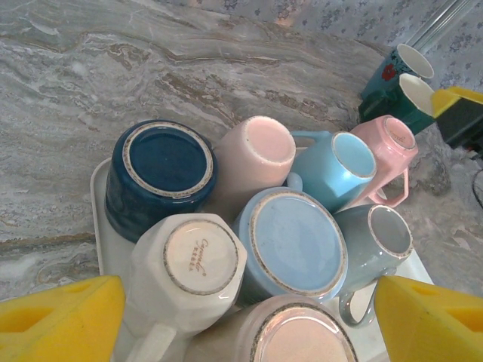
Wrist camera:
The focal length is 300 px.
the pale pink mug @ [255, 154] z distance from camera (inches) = 9.7
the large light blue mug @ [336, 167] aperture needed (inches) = 3.2
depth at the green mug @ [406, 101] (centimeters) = 40.3
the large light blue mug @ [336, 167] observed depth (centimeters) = 28.6
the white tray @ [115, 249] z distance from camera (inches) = 10.3
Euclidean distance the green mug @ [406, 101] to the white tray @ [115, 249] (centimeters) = 40.3
